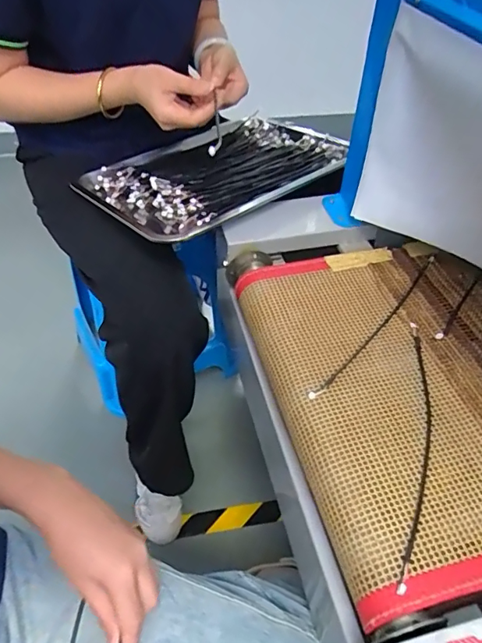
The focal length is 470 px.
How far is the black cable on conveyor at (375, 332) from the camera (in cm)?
53.4
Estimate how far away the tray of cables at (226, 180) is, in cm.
74.8
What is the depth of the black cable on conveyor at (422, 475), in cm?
43.9
